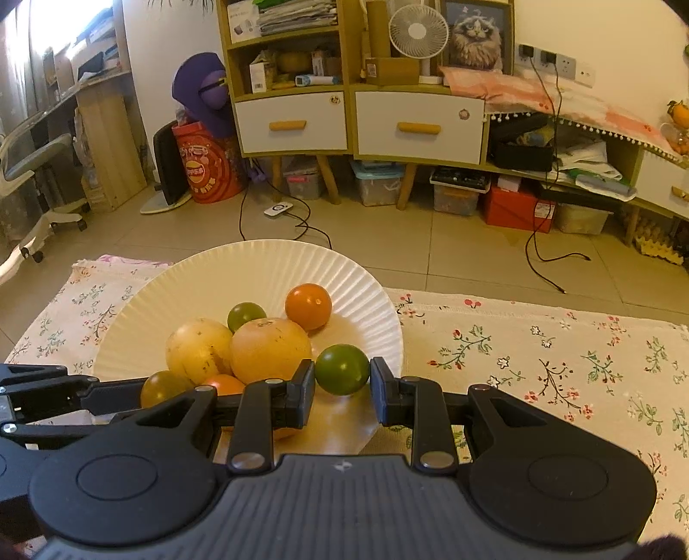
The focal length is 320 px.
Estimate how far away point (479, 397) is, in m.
0.08
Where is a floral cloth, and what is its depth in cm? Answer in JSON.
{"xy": [558, 358], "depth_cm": 19.7}
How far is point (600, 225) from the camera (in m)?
0.83
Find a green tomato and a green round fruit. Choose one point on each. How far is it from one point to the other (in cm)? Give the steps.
Green tomato: pixel (340, 364), depth ≈ 13.7 cm
Green round fruit: pixel (163, 386), depth ≈ 15.6 cm
Offset in the image plane ≈ 10.2 cm
Depth offset = 15.6 − 13.7 = 1.9 cm
Distance = √(offset in the image plane² + depth offset²) = √(10.2² + 1.9²) = 10.4 cm
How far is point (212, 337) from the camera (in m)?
0.19
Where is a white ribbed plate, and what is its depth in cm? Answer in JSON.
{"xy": [259, 271], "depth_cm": 25.5}
